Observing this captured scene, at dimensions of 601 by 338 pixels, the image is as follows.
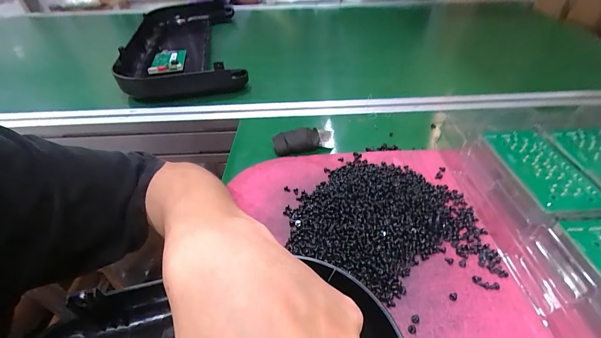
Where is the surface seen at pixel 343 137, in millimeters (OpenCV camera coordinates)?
(55, -41, 381)

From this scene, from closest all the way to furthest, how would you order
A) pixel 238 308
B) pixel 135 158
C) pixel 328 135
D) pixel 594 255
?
pixel 238 308
pixel 594 255
pixel 135 158
pixel 328 135

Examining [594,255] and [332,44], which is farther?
[332,44]

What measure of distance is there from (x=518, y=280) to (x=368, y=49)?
82.3cm

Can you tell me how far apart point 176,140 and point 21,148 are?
248 millimetres

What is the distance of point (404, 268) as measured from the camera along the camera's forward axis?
227mm

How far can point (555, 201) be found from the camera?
22.8 centimetres

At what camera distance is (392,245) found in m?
0.238

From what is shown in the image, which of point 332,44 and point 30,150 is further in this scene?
point 332,44

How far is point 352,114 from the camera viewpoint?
0.431 meters

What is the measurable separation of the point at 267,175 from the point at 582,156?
11.95 inches

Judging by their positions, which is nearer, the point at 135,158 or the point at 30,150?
the point at 30,150

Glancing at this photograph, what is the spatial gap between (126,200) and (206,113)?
21.4 centimetres

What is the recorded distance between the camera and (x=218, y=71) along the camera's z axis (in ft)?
1.547

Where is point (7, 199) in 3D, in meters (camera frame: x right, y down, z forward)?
(-0.202, 0.021, 0.211)

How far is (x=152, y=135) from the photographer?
0.466 metres

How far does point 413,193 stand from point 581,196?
0.129m

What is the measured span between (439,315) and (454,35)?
1.057 meters

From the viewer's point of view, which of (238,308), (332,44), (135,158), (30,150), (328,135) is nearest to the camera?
(238,308)

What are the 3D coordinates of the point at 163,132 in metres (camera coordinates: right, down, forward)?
(-0.208, -0.055, 0.462)

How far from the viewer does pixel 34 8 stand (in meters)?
1.631

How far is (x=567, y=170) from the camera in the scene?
0.253 metres

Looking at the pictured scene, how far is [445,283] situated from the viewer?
21.7cm
